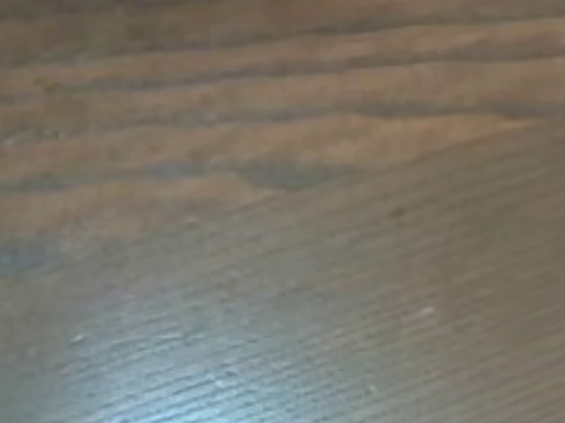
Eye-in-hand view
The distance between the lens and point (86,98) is 23 cm.
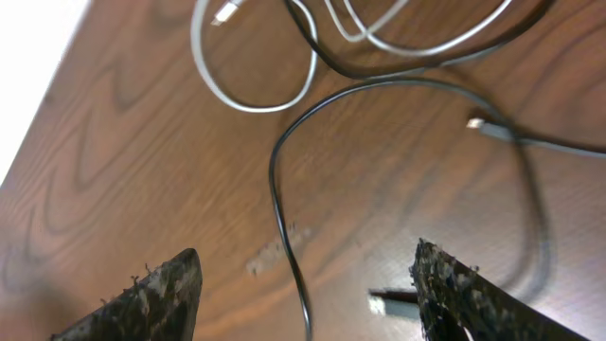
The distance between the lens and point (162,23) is 28 cm.
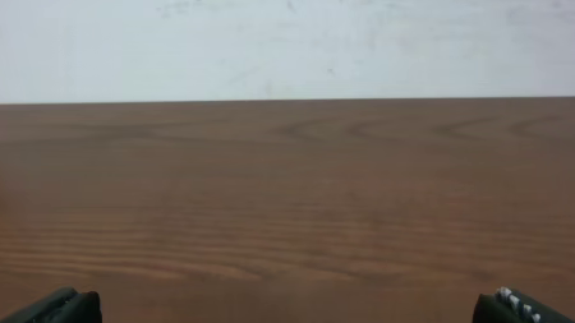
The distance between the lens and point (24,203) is 42 cm.
